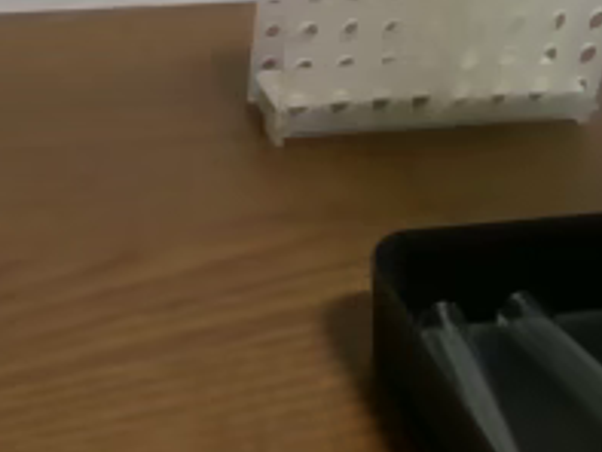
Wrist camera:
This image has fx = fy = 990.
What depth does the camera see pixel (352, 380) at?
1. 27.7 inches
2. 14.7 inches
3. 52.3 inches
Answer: 2
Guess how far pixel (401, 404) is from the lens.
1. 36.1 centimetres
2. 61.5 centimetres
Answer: 1
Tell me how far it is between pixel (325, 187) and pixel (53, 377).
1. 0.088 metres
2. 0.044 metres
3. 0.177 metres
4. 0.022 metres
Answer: 3
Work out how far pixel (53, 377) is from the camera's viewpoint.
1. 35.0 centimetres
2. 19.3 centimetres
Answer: 1
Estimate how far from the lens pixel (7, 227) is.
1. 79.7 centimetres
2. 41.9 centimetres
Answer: 2
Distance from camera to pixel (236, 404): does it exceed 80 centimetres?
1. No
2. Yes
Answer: 1
